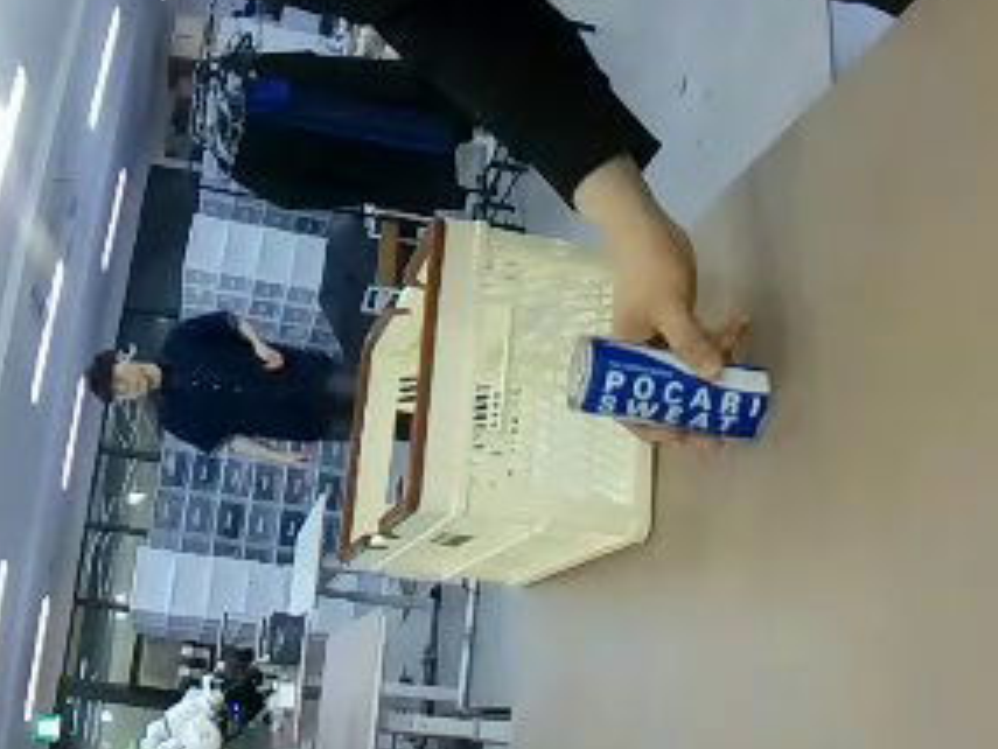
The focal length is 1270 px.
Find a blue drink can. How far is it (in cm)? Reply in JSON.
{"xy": [632, 383], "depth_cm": 83.1}
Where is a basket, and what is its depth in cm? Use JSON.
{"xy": [513, 488], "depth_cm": 101.0}
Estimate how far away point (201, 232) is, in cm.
531.0
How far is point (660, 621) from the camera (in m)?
0.977
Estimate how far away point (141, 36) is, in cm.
525.2
